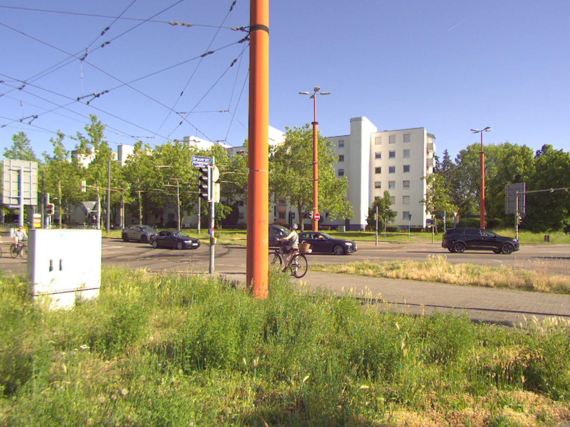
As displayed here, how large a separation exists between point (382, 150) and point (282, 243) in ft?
214

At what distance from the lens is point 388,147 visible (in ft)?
239

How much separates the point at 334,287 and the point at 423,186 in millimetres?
67657

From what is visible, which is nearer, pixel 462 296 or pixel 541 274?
pixel 462 296

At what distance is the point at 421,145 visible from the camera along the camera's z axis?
7024 centimetres

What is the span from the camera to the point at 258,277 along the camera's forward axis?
7.57 meters

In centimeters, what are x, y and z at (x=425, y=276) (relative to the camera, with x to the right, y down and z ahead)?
(416, 180, 1131)

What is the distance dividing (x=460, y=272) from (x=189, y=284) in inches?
314

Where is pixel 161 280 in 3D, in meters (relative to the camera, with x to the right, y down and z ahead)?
(-2.56, 1.34, 7.81)

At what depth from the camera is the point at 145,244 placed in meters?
29.9

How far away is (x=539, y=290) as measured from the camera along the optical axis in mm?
9289

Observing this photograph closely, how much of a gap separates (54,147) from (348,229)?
4456 cm

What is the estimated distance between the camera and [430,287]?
956 cm

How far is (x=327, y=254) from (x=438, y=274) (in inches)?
342

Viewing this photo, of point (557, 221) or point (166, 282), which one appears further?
point (557, 221)

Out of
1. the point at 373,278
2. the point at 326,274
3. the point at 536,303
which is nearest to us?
the point at 536,303

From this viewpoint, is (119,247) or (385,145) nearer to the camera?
(119,247)

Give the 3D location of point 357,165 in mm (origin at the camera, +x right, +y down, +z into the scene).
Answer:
(13472, -8597, 71090)

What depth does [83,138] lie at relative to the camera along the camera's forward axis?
44.0 metres

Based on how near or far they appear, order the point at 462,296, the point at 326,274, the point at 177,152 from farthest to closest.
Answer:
1. the point at 177,152
2. the point at 326,274
3. the point at 462,296

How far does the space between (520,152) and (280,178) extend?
5418 centimetres

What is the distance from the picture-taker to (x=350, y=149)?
235ft

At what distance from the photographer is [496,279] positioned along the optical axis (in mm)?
10449
